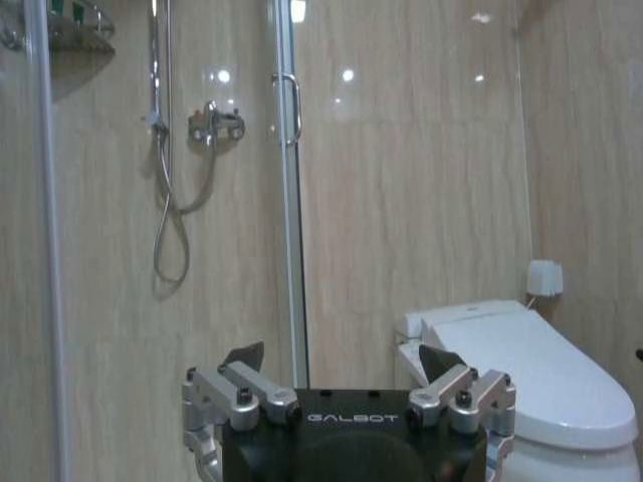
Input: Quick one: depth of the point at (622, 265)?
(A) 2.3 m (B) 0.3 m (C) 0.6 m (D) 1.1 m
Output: (D)
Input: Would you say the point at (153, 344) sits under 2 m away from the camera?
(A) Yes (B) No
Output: (A)
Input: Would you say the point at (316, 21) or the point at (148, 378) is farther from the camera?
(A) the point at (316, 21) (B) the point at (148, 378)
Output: (A)
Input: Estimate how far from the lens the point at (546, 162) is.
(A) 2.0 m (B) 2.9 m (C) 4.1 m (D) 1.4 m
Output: (D)
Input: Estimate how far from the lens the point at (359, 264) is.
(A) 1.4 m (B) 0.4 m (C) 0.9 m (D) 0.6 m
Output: (A)
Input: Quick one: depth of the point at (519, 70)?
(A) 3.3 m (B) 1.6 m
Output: (B)
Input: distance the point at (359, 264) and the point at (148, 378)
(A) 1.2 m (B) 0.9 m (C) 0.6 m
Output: (B)
